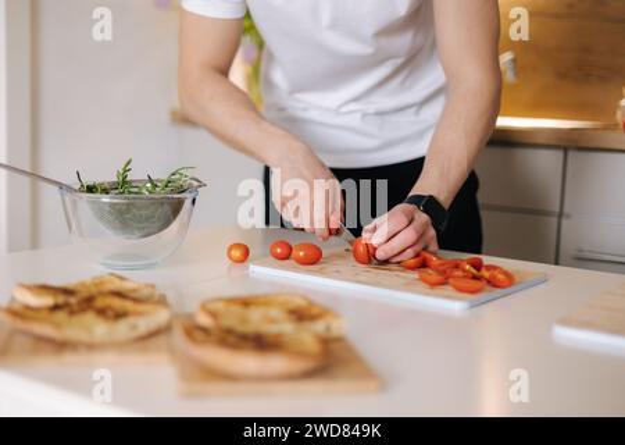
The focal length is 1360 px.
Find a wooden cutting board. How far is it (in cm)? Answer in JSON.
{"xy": [386, 280], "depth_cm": 181.9}
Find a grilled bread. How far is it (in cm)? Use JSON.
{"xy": [252, 352], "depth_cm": 137.0}
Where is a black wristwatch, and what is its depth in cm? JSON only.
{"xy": [429, 209], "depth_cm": 202.7}
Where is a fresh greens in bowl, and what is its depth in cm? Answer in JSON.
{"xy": [138, 202], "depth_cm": 179.4}
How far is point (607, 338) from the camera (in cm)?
158.4
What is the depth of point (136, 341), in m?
1.474
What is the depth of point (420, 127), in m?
2.450
